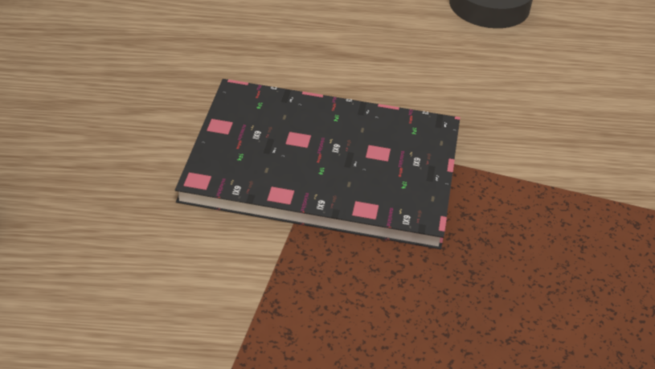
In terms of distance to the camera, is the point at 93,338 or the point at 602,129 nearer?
the point at 93,338

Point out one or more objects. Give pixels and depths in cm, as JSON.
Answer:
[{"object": "book", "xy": [324, 163], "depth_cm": 64.0}]

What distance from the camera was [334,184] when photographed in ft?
2.055

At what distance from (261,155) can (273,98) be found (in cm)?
6.0

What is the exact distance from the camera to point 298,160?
25.23 inches

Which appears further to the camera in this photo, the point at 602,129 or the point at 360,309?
the point at 602,129

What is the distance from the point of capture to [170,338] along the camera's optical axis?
0.548 meters

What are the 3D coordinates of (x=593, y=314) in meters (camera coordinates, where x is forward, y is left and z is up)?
(0.577, -0.158, -0.078)

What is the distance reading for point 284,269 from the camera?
1.930 ft

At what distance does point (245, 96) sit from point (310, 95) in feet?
0.152

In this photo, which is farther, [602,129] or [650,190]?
[602,129]

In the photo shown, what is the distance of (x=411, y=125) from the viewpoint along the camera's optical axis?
2.208 ft

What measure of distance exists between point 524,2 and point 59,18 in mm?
369

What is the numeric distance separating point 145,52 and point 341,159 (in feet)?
0.628

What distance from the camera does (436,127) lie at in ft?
2.207

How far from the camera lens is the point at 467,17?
785 mm

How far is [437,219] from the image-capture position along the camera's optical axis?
1.998 feet

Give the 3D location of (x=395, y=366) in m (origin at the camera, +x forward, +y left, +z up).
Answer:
(0.542, -0.038, -0.102)
